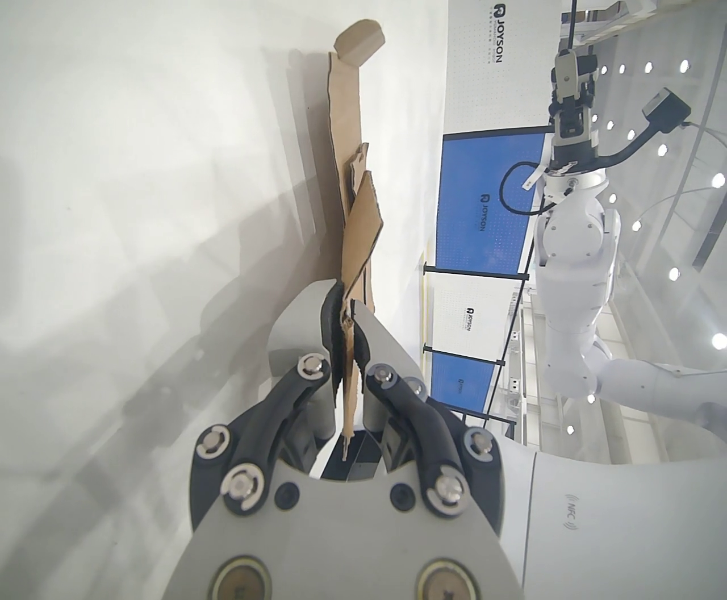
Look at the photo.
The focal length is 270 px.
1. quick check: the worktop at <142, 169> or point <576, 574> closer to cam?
That would be the worktop at <142, 169>.
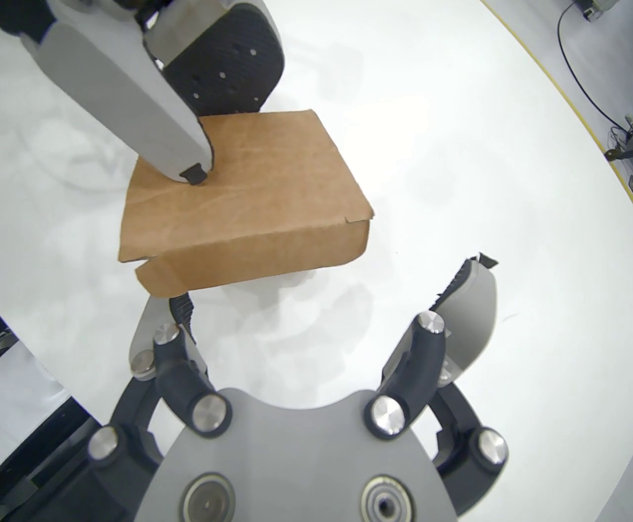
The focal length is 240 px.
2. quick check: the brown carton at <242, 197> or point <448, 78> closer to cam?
That would be the brown carton at <242, 197>.
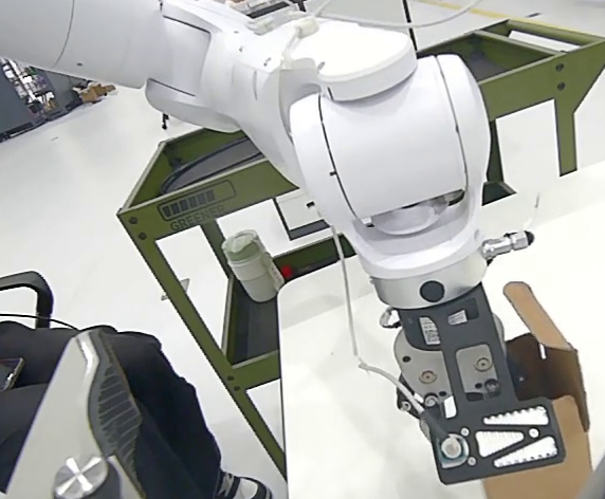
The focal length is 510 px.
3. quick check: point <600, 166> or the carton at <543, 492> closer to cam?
That would be the carton at <543, 492>.
